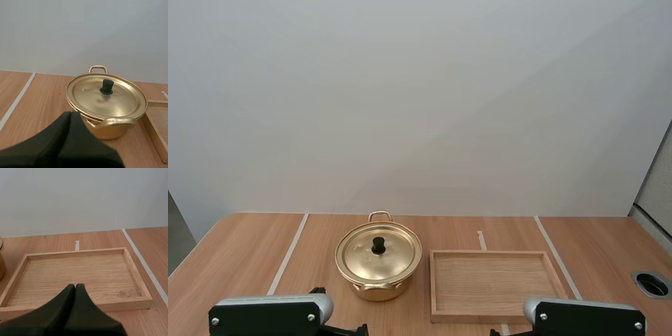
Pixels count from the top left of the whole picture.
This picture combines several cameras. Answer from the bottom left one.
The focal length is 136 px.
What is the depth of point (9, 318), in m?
0.225
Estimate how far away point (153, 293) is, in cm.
25.7
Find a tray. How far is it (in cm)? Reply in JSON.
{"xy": [73, 277], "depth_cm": 29.1}
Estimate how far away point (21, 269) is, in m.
0.302
